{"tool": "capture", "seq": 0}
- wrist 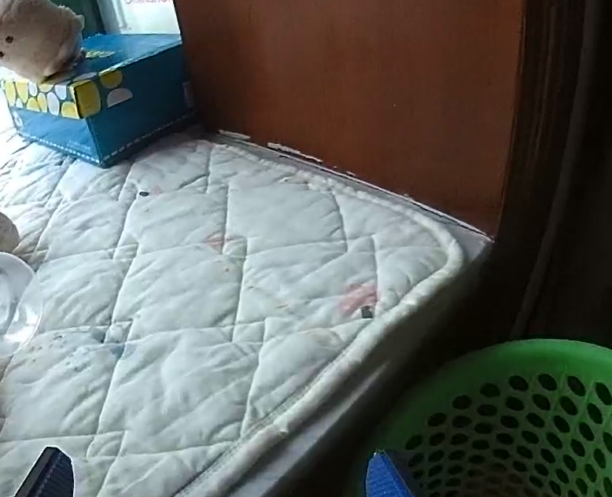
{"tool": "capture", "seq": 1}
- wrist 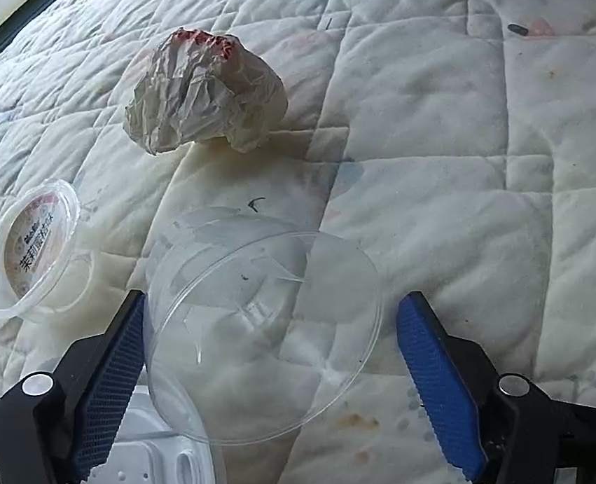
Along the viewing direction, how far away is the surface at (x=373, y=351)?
127 mm
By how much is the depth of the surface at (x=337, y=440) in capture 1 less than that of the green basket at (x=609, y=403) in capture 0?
174 mm
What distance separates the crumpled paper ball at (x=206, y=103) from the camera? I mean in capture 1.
141 mm
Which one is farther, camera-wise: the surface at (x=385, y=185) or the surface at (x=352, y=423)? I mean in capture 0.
the surface at (x=385, y=185)
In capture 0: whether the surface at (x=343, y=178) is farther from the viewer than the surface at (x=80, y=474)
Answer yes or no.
yes
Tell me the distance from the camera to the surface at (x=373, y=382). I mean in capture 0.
238 mm
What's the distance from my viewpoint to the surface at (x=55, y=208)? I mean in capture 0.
383 mm
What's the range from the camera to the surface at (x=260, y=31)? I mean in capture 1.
216 mm
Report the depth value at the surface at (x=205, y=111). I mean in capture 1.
142 mm
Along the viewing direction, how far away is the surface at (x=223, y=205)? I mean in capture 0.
353 mm
